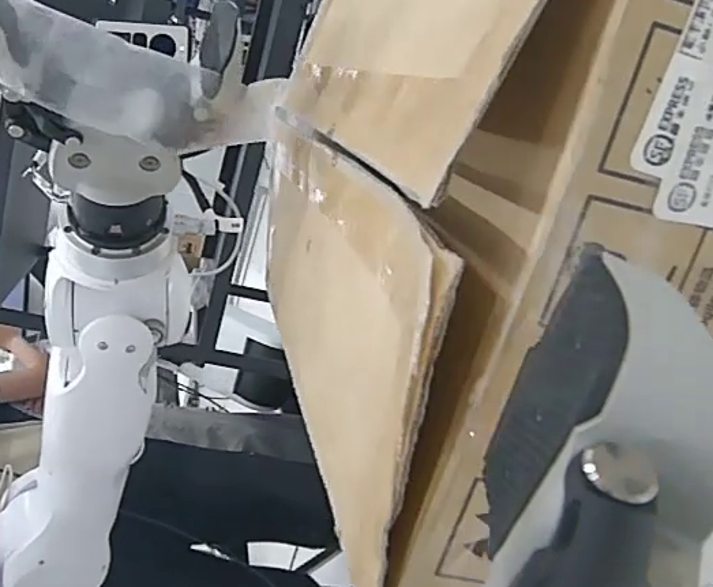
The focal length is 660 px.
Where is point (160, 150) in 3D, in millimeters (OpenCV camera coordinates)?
(-111, -72, 347)

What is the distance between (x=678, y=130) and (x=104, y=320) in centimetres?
36.1

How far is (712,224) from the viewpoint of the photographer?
0.169 metres

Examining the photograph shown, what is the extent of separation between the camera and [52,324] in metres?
0.439

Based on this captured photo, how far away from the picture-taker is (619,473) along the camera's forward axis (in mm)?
79

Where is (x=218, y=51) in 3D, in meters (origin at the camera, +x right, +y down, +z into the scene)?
(-0.074, -0.120, 0.329)

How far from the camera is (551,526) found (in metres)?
0.078

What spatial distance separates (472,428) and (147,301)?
0.994ft

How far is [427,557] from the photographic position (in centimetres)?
19.0

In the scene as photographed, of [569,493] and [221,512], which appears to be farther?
[221,512]

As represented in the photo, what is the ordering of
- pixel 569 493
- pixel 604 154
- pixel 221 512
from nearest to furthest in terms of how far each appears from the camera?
pixel 569 493, pixel 604 154, pixel 221 512

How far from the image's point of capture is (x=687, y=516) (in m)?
0.086

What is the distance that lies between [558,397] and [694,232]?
95mm

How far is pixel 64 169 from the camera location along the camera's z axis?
34.0cm

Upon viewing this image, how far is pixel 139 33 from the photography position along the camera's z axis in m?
0.403

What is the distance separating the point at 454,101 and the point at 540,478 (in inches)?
4.40

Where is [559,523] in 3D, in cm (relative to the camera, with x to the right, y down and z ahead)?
(2.1, 2.5, 7.7)

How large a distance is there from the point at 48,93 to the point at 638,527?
0.326 meters

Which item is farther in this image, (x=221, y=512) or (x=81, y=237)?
(x=221, y=512)

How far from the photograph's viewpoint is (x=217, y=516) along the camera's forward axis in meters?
0.978

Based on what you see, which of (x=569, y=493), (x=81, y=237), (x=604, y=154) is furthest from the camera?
(x=81, y=237)

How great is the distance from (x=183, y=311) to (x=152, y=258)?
0.222 feet
